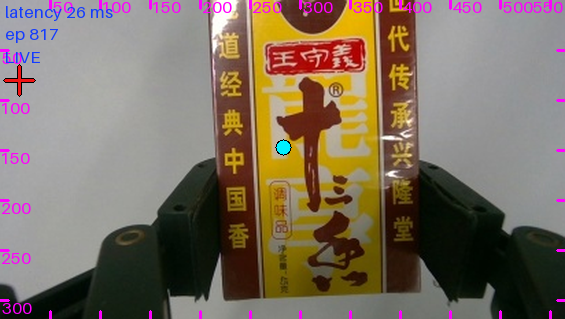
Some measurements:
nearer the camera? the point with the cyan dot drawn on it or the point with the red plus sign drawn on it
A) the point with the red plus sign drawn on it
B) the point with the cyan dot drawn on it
B

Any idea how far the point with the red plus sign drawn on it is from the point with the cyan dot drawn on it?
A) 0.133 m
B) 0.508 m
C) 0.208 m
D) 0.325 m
C

